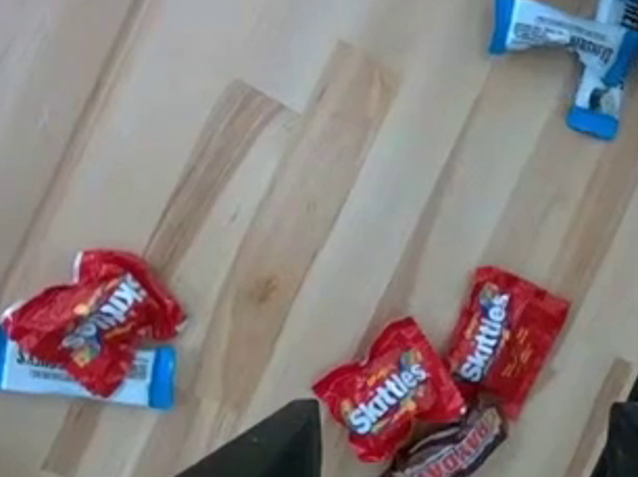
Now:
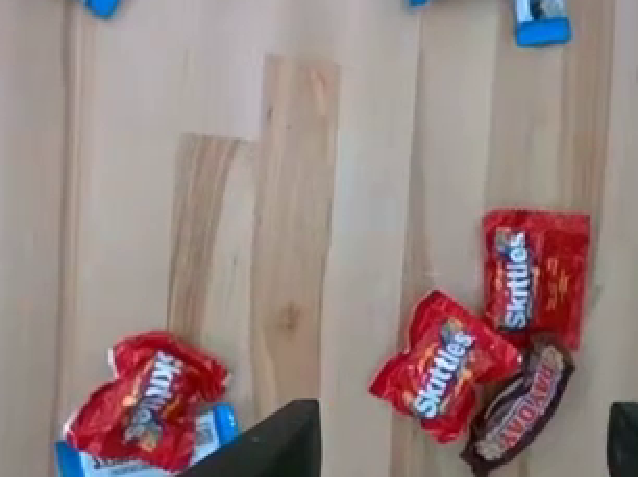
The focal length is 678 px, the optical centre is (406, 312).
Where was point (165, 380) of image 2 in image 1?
[124, 303]
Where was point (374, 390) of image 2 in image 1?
[316, 388]
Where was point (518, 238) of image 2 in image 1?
[501, 298]
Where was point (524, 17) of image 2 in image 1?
[581, 103]
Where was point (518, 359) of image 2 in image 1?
[460, 409]
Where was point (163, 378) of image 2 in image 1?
[123, 300]
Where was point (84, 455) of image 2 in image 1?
[13, 345]
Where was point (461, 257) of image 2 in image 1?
[445, 296]
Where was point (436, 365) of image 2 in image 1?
[386, 387]
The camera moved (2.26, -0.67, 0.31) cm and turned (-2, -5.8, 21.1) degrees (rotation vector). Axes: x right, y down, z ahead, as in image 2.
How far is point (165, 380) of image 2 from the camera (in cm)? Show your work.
Match in image 1: (124, 303)
Lens distortion: small
With the camera's turn undone = (124, 303) rotated by (2, 5.8, -21.1) degrees = (211, 367)
Parallax in x = 211 - 165 = 46 px
Pixels from centre = 211 - 406 = -195 px
Depth = (focal length · move right - pixels from centre · move ahead) / parallax = (678 · 2.26 - (-195) · 0.31) / 46 = (1532.28 - (-60.45)) / 46 = 1592.73 / 46 = 34.6 cm
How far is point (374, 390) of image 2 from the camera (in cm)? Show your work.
Match in image 1: (316, 388)
Lens distortion: small
With the camera's turn undone = (316, 388) rotated by (2, 5.8, -21.1) degrees = (413, 379)
Parallax in x = 413 - 374 = 39 px
Pixels from centre = 413 - 406 = 7 px
Depth = (focal length · move right - pixels from centre · move ahead) / parallax = (678 · 2.26 - 7 · 0.31) / 39 = (1532.28 - 2.17) / 39 = 1530.11 / 39 = 39.2 cm
